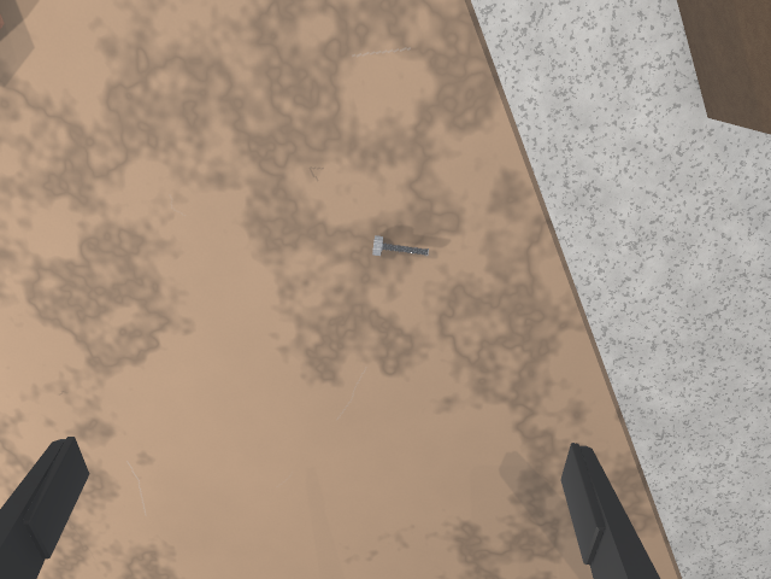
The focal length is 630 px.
Would the hand remain short of the bolt following a 20 centimeters forward move along its axis? Reply YES or NO.

NO

Would the hand remain short of pixel x=302, y=129 following a 30 centimeters forward move along its axis? Reply YES or NO.

NO

Would the hand remain short of pixel x=42, y=82 following a 30 centimeters forward move along its axis? Reply YES or NO.

NO

